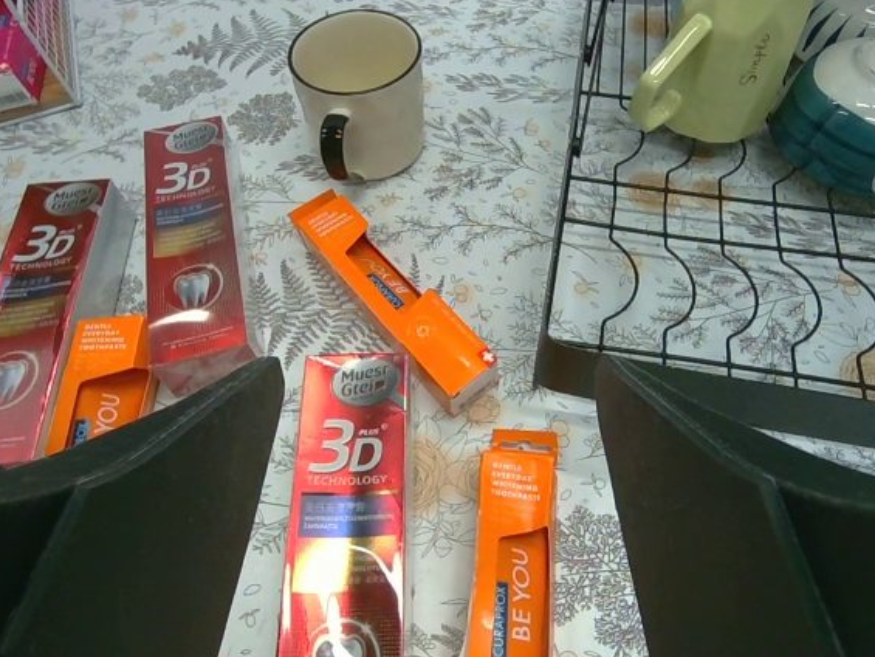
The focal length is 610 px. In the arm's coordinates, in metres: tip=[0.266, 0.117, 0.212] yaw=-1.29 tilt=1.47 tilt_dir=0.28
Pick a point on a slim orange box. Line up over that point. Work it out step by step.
Slim orange box: at (508, 626)
Going straight down, the gripper lands at: (456, 547)
Error right in the picture ≈ 0.024 m
Error up in the picture ≈ -0.039 m
Picture right, in the arm's axes = (cos(yaw), sin(yaw)) = (cos(-1.29), sin(-1.29)) = (0.277, -0.961)
Picture up, in the arm's axes = (-sin(yaw), cos(yaw)) = (0.961, 0.277)
Move = error right * picture right + error up * picture up = 0.024 * (0.277, -0.961) + (-0.039) * (0.961, 0.277) = (-0.031, -0.034) m
Goal = tip + move = (0.266, 0.117) + (-0.031, -0.034) = (0.235, 0.083) m
Distance to move = sqrt((-0.031)^2 + (-0.034)^2) = 0.046 m
Lined up to begin with (within 0.02 m)? 0.046 >= 0.02, so no
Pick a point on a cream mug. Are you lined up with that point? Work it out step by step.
Cream mug: at (353, 62)
Going straight down, the gripper lands at: (456, 547)
Error right in the picture ≈ -0.068 m
Error up in the picture ≈ 0.309 m
Picture right, in the arm's axes = (cos(yaw), sin(yaw)) = (cos(-1.29), sin(-1.29)) = (0.277, -0.961)
Picture up, in the arm's axes = (-sin(yaw), cos(yaw)) = (0.961, 0.277)
Move = error right * picture right + error up * picture up = -0.068 * (0.277, -0.961) + 0.309 * (0.961, 0.277) = (0.278, 0.151) m
Goal = tip + move = (0.266, 0.117) + (0.278, 0.151) = (0.544, 0.268) m
Distance to move = sqrt(0.278^2 + 0.151^2) = 0.316 m
Lined up (within 0.02 m)? 0.316 >= 0.02, so no
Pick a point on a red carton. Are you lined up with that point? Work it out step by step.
Red carton: at (346, 581)
Going straight down, the gripper lands at: (456, 547)
Error right in the picture ≈ -0.048 m
Error up in the picture ≈ -0.024 m
Picture right, in the arm's axes = (cos(yaw), sin(yaw)) = (cos(-1.29), sin(-1.29)) = (0.277, -0.961)
Picture up, in the arm's axes = (-sin(yaw), cos(yaw)) = (0.961, 0.277)
Move = error right * picture right + error up * picture up = -0.048 * (0.277, -0.961) + (-0.024) * (0.961, 0.277) = (-0.036, 0.039) m
Goal = tip + move = (0.266, 0.117) + (-0.036, 0.039) = (0.230, 0.156) m
Distance to move = sqrt((-0.036)^2 + 0.039^2) = 0.053 m
Lined up (within 0.02 m)? 0.053 >= 0.02, so no
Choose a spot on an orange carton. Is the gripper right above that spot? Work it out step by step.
Orange carton: at (109, 386)
Going straight down, the gripper lands at: (456, 547)
Error right in the picture ≈ -0.194 m
Error up in the picture ≈ 0.079 m
Picture right, in the arm's axes = (cos(yaw), sin(yaw)) = (cos(-1.29), sin(-1.29)) = (0.277, -0.961)
Picture up, in the arm's axes = (-sin(yaw), cos(yaw)) = (0.961, 0.277)
Move = error right * picture right + error up * picture up = -0.194 * (0.277, -0.961) + 0.079 * (0.961, 0.277) = (0.022, 0.208) m
Goal = tip + move = (0.266, 0.117) + (0.022, 0.208) = (0.288, 0.325) m
Distance to move = sqrt(0.022^2 + 0.208^2) = 0.209 m
Lined up (within 0.02 m)? 0.209 >= 0.02, so no
